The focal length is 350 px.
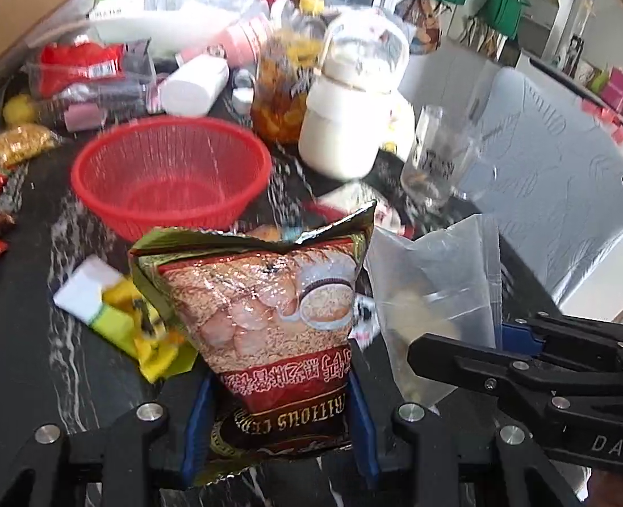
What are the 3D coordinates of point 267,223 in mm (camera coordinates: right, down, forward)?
(-43, -29, 335)

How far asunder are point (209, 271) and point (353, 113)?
309 mm

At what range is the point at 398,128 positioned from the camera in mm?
502

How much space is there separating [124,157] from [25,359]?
0.714 feet

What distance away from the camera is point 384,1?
5.300ft

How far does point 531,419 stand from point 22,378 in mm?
280

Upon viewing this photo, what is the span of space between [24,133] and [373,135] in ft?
1.432

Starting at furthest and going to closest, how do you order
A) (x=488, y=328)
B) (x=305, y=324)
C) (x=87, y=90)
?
1. (x=87, y=90)
2. (x=488, y=328)
3. (x=305, y=324)

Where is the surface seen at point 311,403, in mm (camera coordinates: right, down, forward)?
(1, 42, 91)

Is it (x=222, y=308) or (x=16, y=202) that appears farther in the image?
(x=16, y=202)

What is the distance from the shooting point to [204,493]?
160 mm

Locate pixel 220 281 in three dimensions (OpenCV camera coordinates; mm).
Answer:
(-24, 7, 90)

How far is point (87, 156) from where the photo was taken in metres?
0.260

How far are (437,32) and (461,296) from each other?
2.232 metres

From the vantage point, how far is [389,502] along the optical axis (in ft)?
0.588

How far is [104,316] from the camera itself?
213 mm

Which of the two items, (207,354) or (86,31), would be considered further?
(86,31)

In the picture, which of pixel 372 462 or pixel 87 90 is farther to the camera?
pixel 87 90

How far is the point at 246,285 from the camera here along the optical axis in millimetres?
90

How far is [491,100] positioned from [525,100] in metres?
0.081

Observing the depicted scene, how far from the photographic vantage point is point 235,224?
32.2 centimetres

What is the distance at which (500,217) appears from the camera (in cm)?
64.9

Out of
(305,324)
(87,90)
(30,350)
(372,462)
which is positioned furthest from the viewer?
(87,90)
